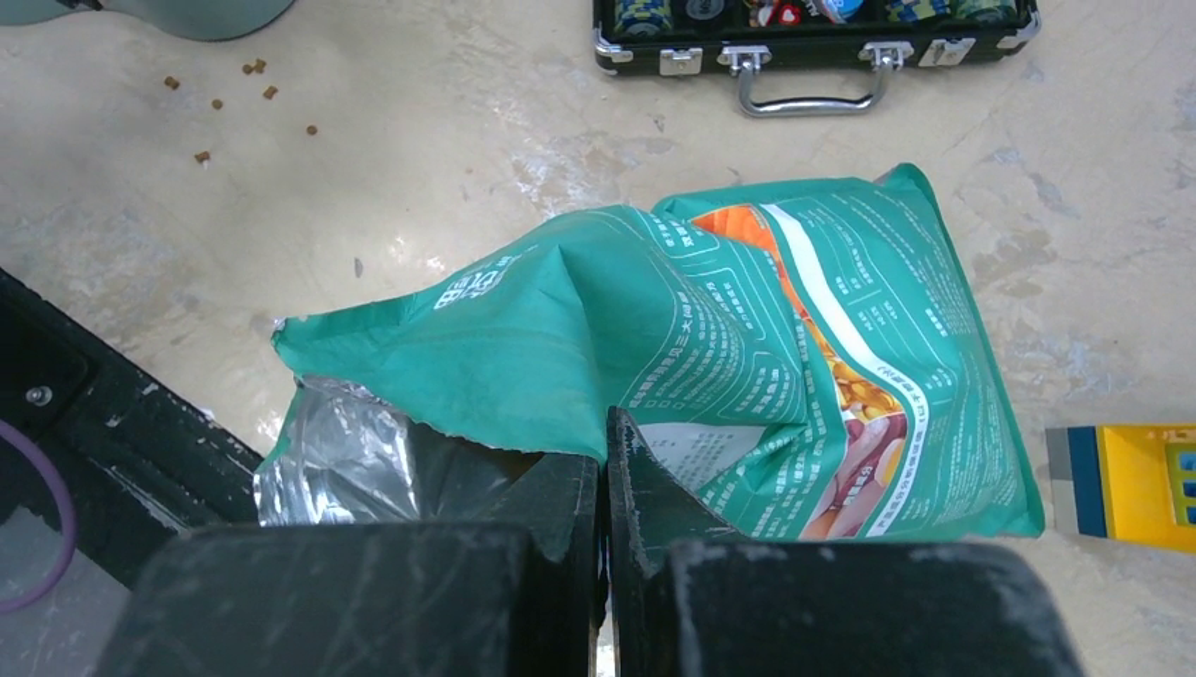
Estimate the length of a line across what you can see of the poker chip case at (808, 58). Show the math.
Physical size ≈ 28.4 cm
Endpoints: (597, 58), (1000, 58)
Size in the image = 1000 − 597 = 403 px
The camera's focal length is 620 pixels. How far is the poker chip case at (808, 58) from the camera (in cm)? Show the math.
Depth = focal length × physical size / size in the image = 620 × 28.4 / 403 = 43.7 cm
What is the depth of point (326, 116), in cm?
45.4
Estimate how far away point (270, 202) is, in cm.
44.4
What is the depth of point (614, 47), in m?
0.415
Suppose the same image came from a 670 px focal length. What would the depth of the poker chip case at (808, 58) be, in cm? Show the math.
Depth = focal length × physical size / size in the image = 670 × 28.4 / 403 = 47.2 cm
